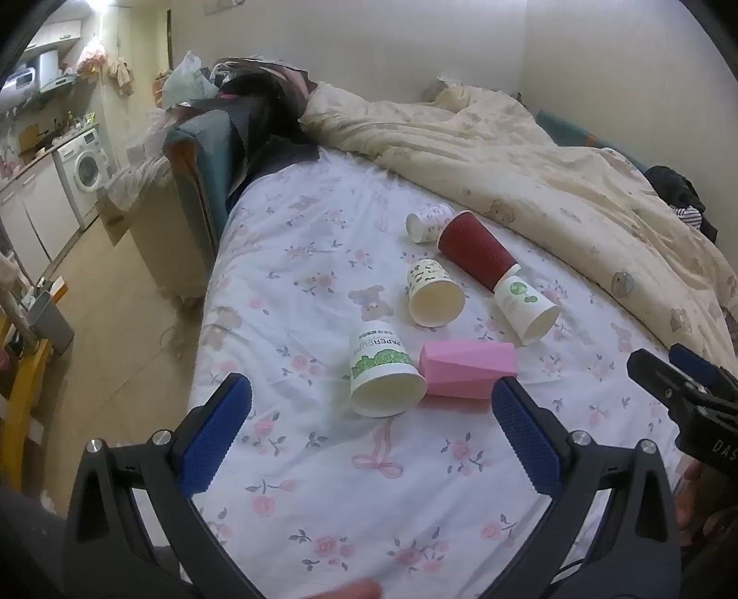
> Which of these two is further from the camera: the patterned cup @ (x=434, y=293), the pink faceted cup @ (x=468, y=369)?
the patterned cup
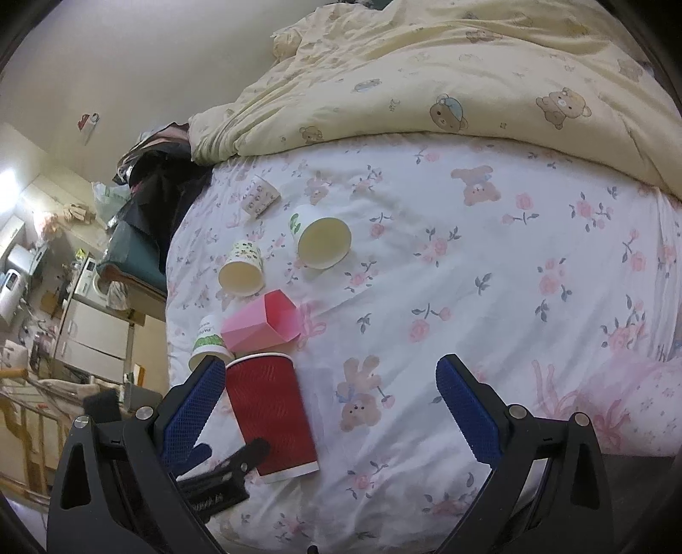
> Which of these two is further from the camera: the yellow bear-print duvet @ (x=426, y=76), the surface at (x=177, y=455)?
the yellow bear-print duvet @ (x=426, y=76)
